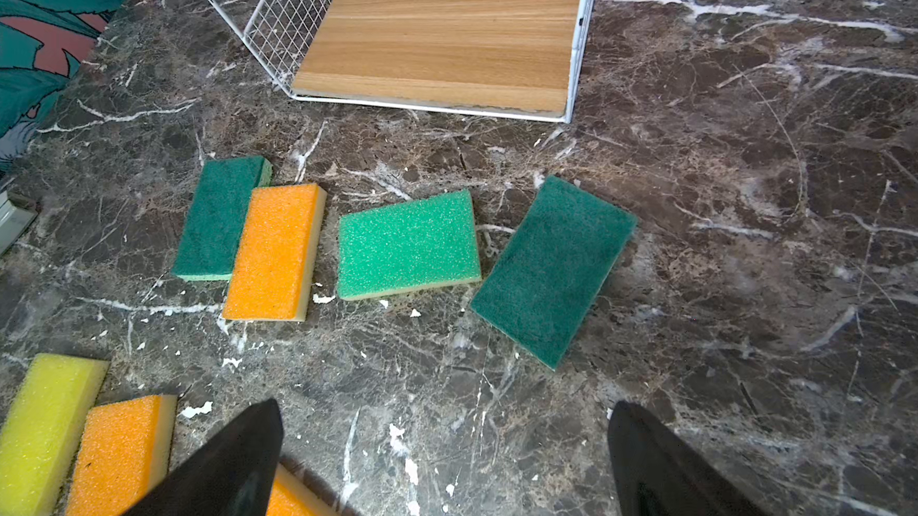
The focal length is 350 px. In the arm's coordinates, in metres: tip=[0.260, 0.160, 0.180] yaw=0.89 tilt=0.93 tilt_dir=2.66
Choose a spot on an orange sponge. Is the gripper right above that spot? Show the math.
Orange sponge: pixel (276, 254)
Where the gripper would land: (502, 408)
Error right in the image ≈ -0.186 m
Error up in the image ≈ 0.116 m
Image right, in the arm's axes = (cos(yaw), sin(yaw)) = (cos(0.89), sin(0.89)) = (0.629, 0.777)
Image up, in the arm's axes = (-sin(yaw), cos(yaw)) = (-0.777, 0.629)
Move = error right × image right + error up × image up = -0.186 × (0.629, 0.777) + 0.116 × (-0.777, 0.629) = (-0.207, -0.072) m
New position = tip + move = (0.260, 0.160) + (-0.207, -0.072) = (0.053, 0.088) m
Length of the move = √((-0.207)² + (-0.072)²) = 0.219 m
Lined up (within 0.02 m)? 0.219 ≥ 0.02, so no
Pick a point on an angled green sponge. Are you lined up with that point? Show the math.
Angled green sponge: pixel (538, 293)
Where the gripper would land: (502, 408)
Error right in the image ≈ 0.033 m
Error up in the image ≈ 0.068 m
Image right, in the arm's axes = (cos(yaw), sin(yaw)) = (cos(0.89), sin(0.89)) = (0.629, 0.777)
Image up, in the arm's axes = (-sin(yaw), cos(yaw)) = (-0.777, 0.629)
Move = error right × image right + error up × image up = 0.033 × (0.629, 0.777) + 0.068 × (-0.777, 0.629) = (-0.032, 0.068) m
New position = tip + move = (0.260, 0.160) + (-0.032, 0.068) = (0.228, 0.228) m
Length of the move = √((-0.032)² + 0.068²) = 0.075 m
Lined up (within 0.02 m)? 0.075 ≥ 0.02, so no
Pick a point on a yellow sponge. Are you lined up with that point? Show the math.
Yellow sponge: pixel (25, 469)
Where the gripper would land: (502, 408)
Error right in the image ≈ -0.400 m
Error up in the image ≈ -0.041 m
Image right, in the arm's axes = (cos(yaw), sin(yaw)) = (cos(0.89), sin(0.89)) = (0.629, 0.777)
Image up, in the arm's axes = (-sin(yaw), cos(yaw)) = (-0.777, 0.629)
Move = error right × image right + error up × image up = -0.400 × (0.629, 0.777) + (-0.041) × (-0.777, 0.629) = (-0.220, -0.337) m
New position = tip + move = (0.260, 0.160) + (-0.220, -0.337) = (0.040, -0.177) m
Length of the move = √((-0.220)² + (-0.337)²) = 0.402 m
Lined up (within 0.02 m)? 0.402 ≥ 0.02, so no
